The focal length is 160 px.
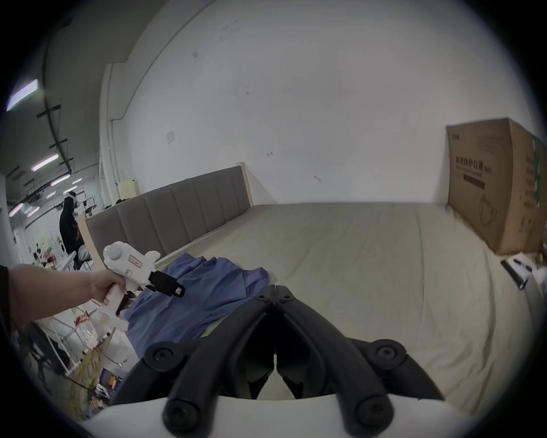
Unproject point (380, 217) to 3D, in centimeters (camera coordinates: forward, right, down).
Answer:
(67.8, 52.2, -0.8)

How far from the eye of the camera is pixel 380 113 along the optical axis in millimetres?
687

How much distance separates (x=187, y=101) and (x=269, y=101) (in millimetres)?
1053

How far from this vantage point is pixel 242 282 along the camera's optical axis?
44.0 centimetres

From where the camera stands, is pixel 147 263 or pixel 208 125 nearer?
pixel 147 263

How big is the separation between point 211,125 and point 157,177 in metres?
1.555

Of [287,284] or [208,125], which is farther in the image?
[208,125]

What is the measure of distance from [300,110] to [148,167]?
271.2cm

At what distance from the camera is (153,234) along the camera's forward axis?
671mm

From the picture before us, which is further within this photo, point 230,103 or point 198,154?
point 198,154

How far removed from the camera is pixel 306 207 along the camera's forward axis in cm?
104.3

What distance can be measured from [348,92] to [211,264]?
3.869 ft

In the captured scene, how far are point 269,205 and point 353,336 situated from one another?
109.7cm

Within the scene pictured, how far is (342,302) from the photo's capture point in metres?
0.324

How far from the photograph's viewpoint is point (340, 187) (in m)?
1.000

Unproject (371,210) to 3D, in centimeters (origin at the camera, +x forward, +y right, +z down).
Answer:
(79.1, 54.4, -5.1)

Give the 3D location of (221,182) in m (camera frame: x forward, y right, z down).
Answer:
(1.081, -0.363, -0.254)

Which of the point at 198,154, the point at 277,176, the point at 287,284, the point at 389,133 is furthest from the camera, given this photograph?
the point at 198,154

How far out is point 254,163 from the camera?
124.5 cm

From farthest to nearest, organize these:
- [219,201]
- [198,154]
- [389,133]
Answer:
[198,154] > [219,201] > [389,133]

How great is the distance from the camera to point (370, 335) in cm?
22.5

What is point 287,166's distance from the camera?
1.127 m

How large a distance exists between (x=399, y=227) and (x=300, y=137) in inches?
31.85
